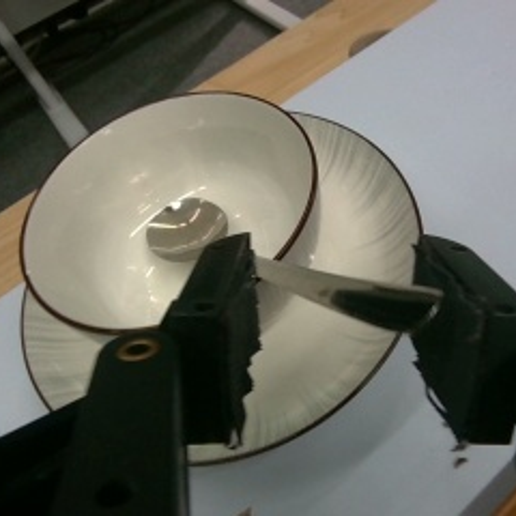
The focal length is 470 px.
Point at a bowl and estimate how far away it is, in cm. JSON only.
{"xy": [102, 216], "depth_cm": 20.4}
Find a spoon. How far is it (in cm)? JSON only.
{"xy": [183, 228], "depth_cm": 21.3}
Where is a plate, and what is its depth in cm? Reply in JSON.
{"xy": [351, 216], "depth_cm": 22.8}
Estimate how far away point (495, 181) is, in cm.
23.8
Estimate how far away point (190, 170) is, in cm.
22.0
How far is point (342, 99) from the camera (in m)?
0.295
